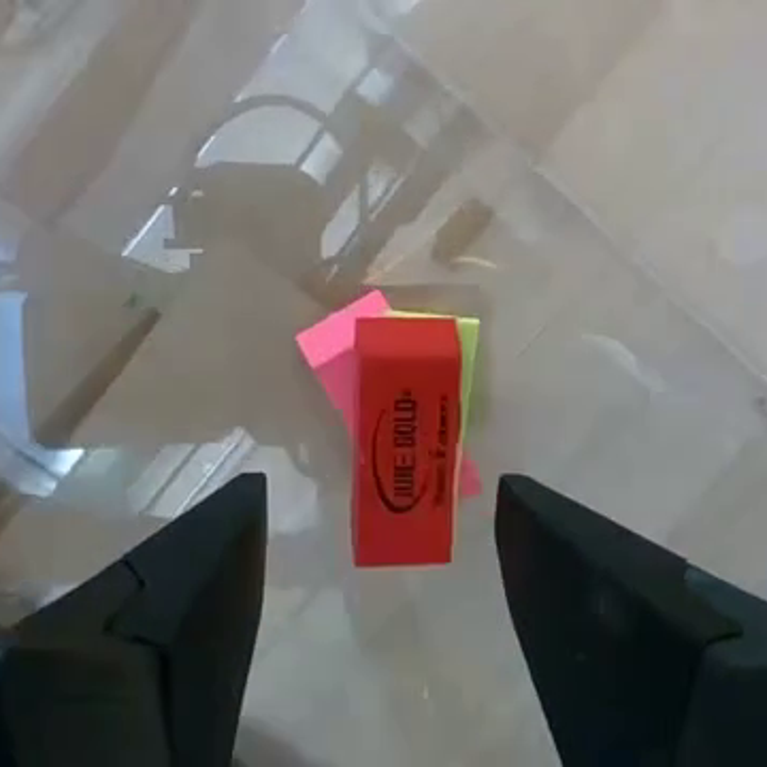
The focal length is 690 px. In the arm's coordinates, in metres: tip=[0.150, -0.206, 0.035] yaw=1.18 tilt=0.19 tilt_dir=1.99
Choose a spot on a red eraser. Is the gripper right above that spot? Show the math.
Red eraser: at (405, 446)
Going straight down, the gripper lands at: (369, 465)
Gap right in the image: about 0.007 m
Gap up in the image: about 0.003 m
Image right, in the arm's axes = (cos(yaw), sin(yaw)) = (cos(1.18), sin(1.18)) = (0.381, 0.925)
Image up, in the arm's axes = (-sin(yaw), cos(yaw)) = (-0.925, 0.381)
Move = gap right * image right + gap up * image up = 0.007 * (0.381, 0.925) + 0.003 * (-0.925, 0.381) = (0.000, 0.008) m
Target = tip + move = (0.150, -0.206) + (0.000, 0.008) = (0.150, -0.198) m
Distance to move = sqrt(0.000^2 + 0.008^2) = 0.008 m
Lined up (within 0.02 m)? 0.008 < 0.02, so yes
